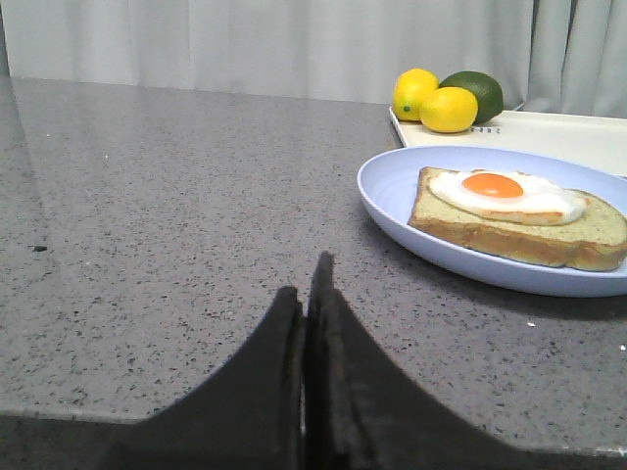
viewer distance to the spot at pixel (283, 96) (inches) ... 30.6
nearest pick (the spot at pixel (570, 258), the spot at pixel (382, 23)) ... spot at pixel (570, 258)
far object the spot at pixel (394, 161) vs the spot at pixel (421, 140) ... spot at pixel (421, 140)
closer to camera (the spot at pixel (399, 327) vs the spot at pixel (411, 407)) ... spot at pixel (411, 407)
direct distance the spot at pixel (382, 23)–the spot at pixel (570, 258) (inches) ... 21.1
